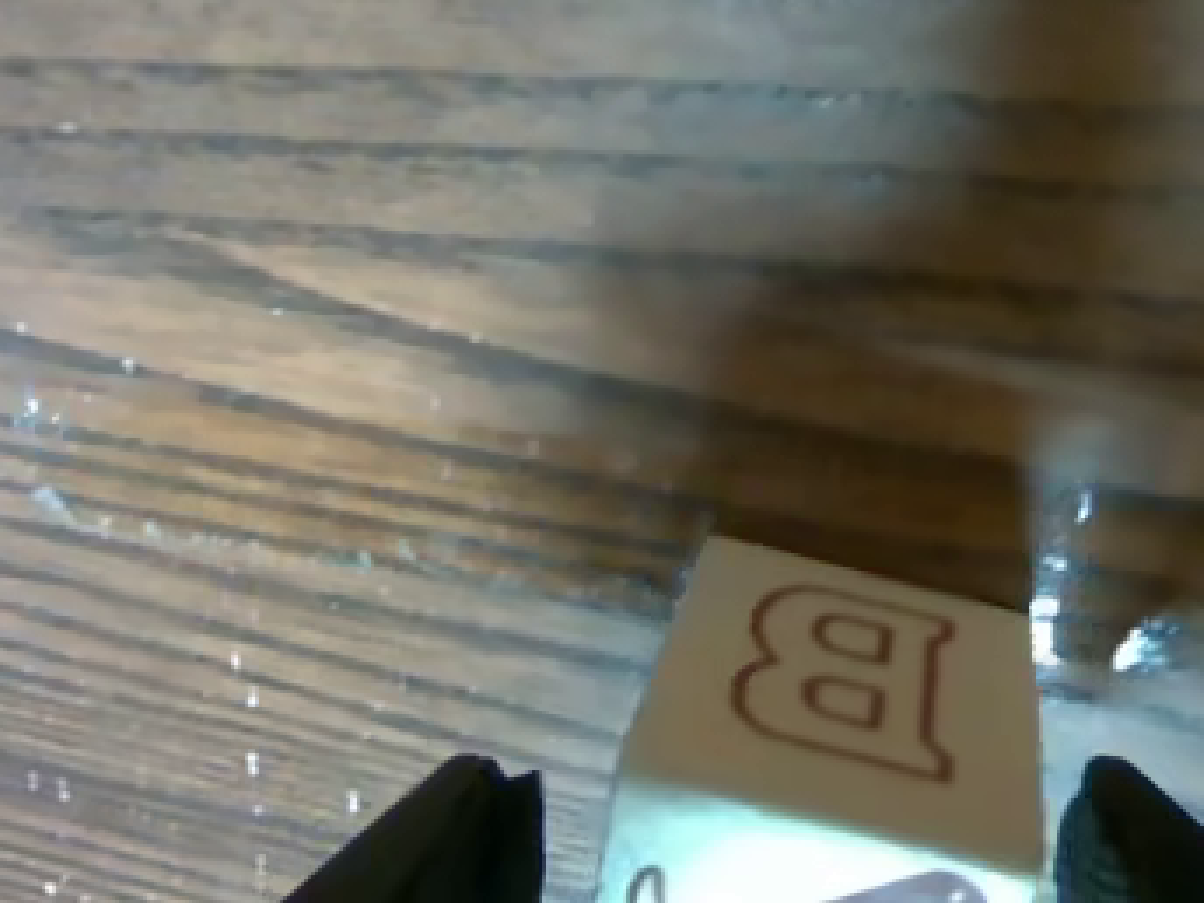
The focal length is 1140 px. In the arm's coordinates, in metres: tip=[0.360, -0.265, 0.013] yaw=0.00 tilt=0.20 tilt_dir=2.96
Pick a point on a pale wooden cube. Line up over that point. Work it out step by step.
Pale wooden cube: at (820, 869)
Going straight down, the gripper lands at: (748, 824)
Gap right in the image ~ 0.008 m
Gap up in the image ~ 0.010 m, after correcting for the viewing angle (in raw pixels, the point is below the landing spot)
Image right, in the arm's axes = (cos(yaw), sin(yaw)) = (cos(0.00), sin(0.00)) = (1.000, 0.000)
Image up, in the arm's axes = (-sin(yaw), cos(yaw)) = (0.000, 1.000)
Move = gap right * image right + gap up * image up = 0.008 * (1.000, 0.000) + 0.010 * (0.000, 1.000) = (0.008, 0.010) m
Goal = tip + move = (0.360, -0.265) + (0.008, 0.010) = (0.368, -0.255) m
Distance to move = sqrt(0.008**2 + 0.010**2) = 0.013 m
Lined up already (within 0.02 m)? 0.013 < 0.02, so yes
